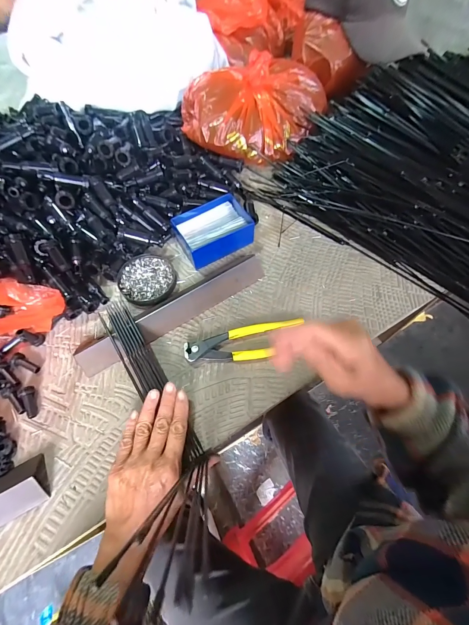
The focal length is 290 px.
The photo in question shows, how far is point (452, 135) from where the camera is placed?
457mm

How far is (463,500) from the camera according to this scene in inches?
11.37

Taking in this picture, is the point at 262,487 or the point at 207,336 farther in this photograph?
the point at 262,487

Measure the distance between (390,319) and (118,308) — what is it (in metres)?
0.378

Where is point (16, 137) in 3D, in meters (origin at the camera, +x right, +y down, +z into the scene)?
(-0.321, -0.258, 0.426)

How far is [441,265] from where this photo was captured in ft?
1.392

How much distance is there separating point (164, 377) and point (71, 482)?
0.151 meters

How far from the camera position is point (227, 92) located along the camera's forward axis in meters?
0.513

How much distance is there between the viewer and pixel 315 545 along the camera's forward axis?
492 millimetres

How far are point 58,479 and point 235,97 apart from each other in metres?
0.638

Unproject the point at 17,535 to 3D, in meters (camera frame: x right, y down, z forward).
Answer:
(-0.229, 0.235, 0.305)

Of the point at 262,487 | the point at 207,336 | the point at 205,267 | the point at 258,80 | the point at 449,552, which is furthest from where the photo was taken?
the point at 262,487

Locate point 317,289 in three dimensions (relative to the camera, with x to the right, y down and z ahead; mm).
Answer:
(124, -34, 434)

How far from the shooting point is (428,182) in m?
0.453

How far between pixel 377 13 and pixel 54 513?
0.934 m

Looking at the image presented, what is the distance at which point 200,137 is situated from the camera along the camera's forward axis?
519 millimetres

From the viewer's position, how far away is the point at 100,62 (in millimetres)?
578

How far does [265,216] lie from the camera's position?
510 mm

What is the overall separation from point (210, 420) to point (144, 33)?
0.703 metres

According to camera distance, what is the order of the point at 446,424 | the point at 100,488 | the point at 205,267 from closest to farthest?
the point at 446,424
the point at 100,488
the point at 205,267

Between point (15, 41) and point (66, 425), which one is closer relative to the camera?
point (66, 425)

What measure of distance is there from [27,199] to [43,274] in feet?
0.373

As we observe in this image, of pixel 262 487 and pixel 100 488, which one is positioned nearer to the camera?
pixel 100 488
